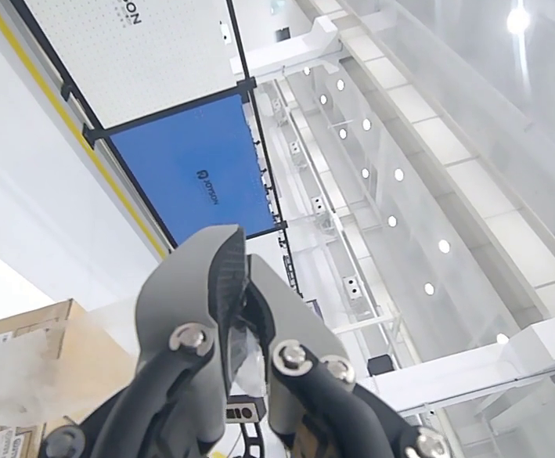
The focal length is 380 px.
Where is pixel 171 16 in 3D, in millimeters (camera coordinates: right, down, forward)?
(-580, -1167, 2065)

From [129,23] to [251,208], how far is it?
1721 millimetres

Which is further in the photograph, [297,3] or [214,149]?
[297,3]

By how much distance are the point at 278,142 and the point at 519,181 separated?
3.986 metres

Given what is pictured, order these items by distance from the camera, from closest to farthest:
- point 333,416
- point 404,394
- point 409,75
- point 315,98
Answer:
point 333,416, point 404,394, point 409,75, point 315,98

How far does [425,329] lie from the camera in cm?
651.7

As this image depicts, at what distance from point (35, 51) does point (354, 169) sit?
649.3cm

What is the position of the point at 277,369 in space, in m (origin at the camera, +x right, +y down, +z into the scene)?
(0.000, 0.033, 0.085)

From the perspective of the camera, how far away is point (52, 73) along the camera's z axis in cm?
216.3

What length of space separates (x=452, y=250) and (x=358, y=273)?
169.8cm

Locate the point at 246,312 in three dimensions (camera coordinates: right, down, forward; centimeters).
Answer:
(-0.9, 2.6, 11.7)

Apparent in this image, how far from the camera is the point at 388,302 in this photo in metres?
7.013

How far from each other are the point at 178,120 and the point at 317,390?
2652mm

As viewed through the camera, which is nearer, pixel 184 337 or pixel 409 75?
pixel 184 337

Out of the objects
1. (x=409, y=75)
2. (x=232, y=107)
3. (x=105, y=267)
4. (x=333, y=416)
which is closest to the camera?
(x=333, y=416)

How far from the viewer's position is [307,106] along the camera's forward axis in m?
7.802

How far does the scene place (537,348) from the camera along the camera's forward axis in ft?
15.696

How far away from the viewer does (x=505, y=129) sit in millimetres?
5468

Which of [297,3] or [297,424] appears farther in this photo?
[297,3]

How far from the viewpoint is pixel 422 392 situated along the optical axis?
5258 millimetres

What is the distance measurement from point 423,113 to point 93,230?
5.547m

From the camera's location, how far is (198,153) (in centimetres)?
277.1

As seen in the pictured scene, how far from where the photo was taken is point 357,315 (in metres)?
6.859
